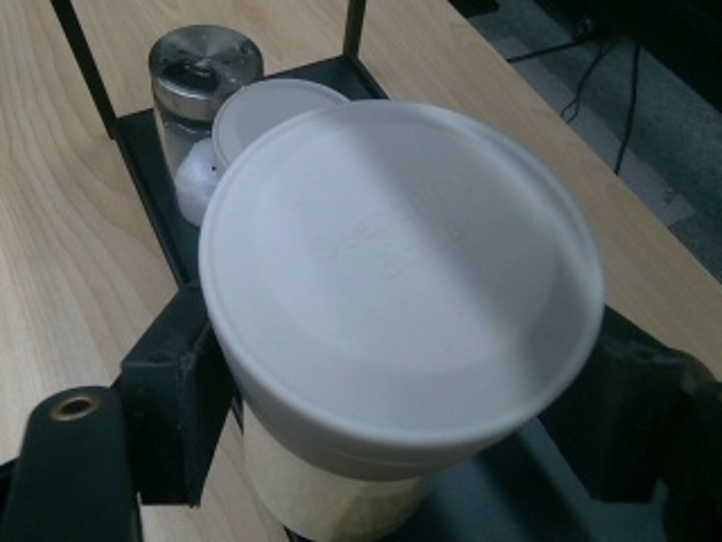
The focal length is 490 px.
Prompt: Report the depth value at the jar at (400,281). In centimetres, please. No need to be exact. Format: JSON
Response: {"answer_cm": 7}

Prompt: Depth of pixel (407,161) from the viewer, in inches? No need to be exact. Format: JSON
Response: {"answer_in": 3}

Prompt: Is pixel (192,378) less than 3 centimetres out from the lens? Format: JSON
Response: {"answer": false}

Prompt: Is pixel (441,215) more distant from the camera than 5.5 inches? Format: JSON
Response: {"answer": false}

